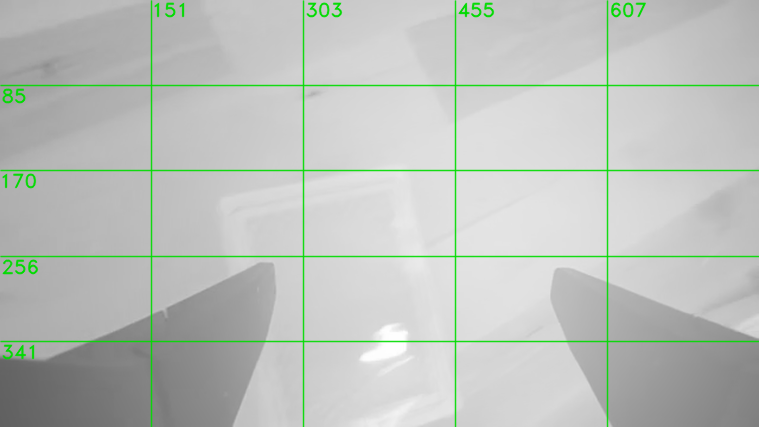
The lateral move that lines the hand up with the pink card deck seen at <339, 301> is 0.03 metres to the left.
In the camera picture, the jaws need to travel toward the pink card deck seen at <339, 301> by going down.
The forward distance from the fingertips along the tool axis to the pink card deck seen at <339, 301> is 0.03 metres.
